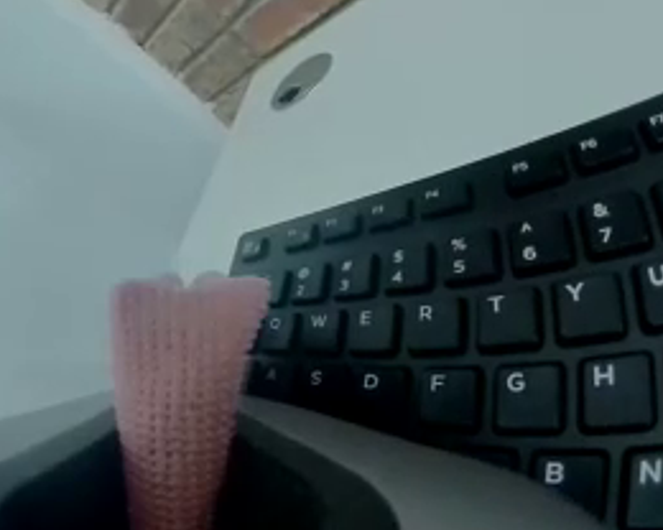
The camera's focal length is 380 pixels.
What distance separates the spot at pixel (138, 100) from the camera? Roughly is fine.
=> 401mm
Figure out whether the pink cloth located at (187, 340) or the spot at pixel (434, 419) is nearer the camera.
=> the pink cloth located at (187, 340)
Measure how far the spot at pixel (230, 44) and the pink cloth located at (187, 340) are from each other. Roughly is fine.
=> 421mm
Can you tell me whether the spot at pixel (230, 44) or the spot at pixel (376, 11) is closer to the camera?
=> the spot at pixel (376, 11)
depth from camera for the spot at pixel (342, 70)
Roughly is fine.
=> 284mm
